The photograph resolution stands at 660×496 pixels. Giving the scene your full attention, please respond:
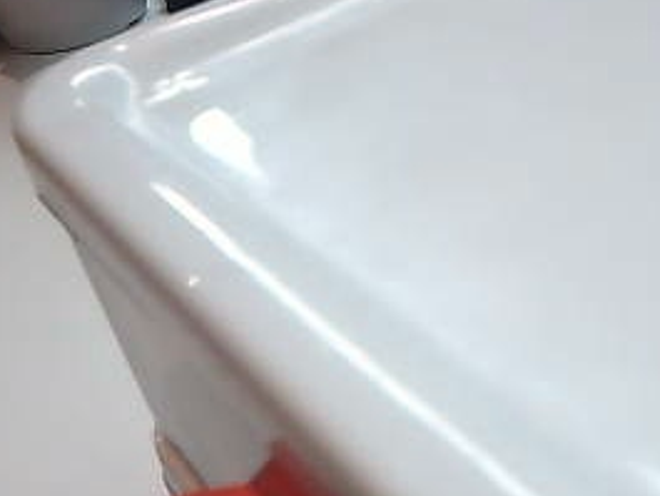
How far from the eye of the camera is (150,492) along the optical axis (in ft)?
1.52

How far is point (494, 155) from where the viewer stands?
110 mm

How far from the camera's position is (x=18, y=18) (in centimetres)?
94.8

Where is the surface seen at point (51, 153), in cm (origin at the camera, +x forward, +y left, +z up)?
(12.5, 2.9, 1.0)

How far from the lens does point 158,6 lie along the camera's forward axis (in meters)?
0.99

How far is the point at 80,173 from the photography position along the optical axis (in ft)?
0.40

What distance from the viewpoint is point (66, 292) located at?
61.7 cm

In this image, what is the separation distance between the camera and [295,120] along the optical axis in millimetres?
124

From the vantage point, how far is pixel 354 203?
0.355 feet

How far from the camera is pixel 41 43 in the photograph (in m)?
0.96
